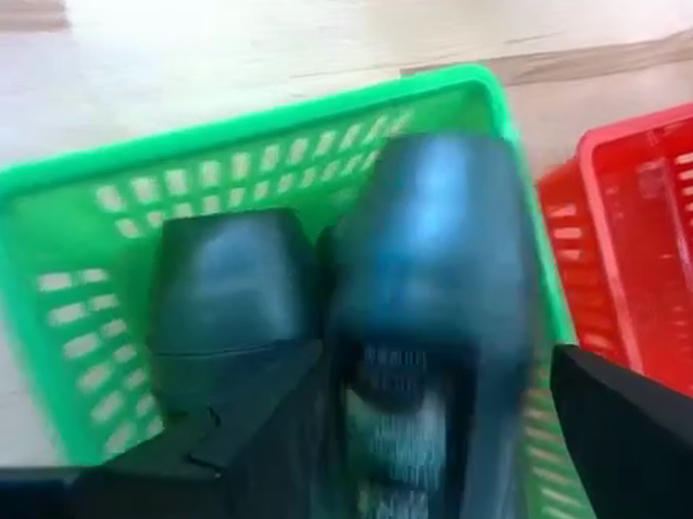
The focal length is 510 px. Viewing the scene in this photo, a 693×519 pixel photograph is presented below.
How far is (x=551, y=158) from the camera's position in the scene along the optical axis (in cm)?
19.8

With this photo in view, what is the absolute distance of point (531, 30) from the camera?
19.7 cm

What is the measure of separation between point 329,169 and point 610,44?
0.494 feet

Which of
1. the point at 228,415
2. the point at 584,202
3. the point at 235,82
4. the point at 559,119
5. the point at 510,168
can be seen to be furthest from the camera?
the point at 559,119

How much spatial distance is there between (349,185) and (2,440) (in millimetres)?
117

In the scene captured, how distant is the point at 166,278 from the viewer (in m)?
0.114

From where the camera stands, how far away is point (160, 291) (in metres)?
0.115

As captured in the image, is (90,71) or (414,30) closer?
(90,71)

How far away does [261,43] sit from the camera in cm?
16.6

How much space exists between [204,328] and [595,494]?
0.081 metres

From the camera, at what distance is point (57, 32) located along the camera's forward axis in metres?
0.150

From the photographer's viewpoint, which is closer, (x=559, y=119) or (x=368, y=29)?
(x=368, y=29)

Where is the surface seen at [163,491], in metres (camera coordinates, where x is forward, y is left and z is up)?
(0.047, 0.016, -0.021)

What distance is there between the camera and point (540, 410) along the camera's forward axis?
14.0 cm

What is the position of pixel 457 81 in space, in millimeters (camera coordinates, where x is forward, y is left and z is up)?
(120, -26, 42)

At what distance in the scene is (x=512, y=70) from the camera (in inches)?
7.63

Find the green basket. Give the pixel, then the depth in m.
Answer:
(202, 144), 0.106 m

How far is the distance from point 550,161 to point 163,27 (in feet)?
0.472

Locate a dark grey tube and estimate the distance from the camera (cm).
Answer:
(422, 270), 9.6 cm
